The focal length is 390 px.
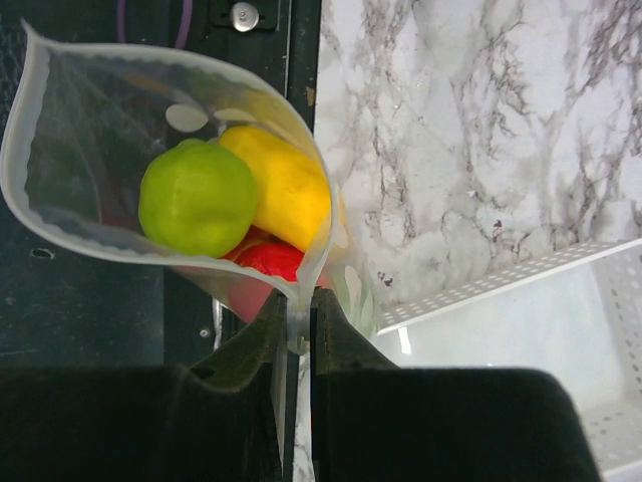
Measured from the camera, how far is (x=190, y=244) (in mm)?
207

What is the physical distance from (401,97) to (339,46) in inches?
3.35

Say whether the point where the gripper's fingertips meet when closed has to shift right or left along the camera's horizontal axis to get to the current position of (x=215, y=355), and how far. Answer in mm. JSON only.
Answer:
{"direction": "left", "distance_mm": 17}

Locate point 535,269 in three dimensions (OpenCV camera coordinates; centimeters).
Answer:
(20.5, 2.5, 37.9)

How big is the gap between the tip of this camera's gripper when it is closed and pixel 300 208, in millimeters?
86

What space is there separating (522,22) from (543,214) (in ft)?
0.68

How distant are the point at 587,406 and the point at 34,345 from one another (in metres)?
0.64

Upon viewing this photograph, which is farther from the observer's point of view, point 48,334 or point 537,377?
point 48,334

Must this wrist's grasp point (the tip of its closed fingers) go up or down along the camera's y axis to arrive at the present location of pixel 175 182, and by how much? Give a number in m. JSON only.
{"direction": "up", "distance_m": 0.050}

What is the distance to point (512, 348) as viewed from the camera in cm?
44.4

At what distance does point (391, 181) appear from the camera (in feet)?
1.40

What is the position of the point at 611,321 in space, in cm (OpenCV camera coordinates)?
(32.2, 8.7, 43.6)

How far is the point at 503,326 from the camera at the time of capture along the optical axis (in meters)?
0.44

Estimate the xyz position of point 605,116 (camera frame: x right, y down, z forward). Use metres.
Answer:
(0.306, -0.138, 0.422)

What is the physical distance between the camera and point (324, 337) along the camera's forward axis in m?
0.09

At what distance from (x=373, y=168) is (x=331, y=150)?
0.05m

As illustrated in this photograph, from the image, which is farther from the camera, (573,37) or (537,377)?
(573,37)

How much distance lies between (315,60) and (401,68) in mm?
92

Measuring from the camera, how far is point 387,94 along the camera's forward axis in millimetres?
419

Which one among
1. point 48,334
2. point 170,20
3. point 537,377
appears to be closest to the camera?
point 537,377

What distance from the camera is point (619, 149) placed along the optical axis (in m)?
0.43

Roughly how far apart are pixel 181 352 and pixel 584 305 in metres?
0.46

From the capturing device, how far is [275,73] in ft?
1.37

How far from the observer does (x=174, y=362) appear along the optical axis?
44.3 centimetres

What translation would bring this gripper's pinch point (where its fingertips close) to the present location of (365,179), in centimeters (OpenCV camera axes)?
(5.1, -8.9, 27.8)

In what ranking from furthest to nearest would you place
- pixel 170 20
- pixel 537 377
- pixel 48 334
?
pixel 48 334 → pixel 170 20 → pixel 537 377
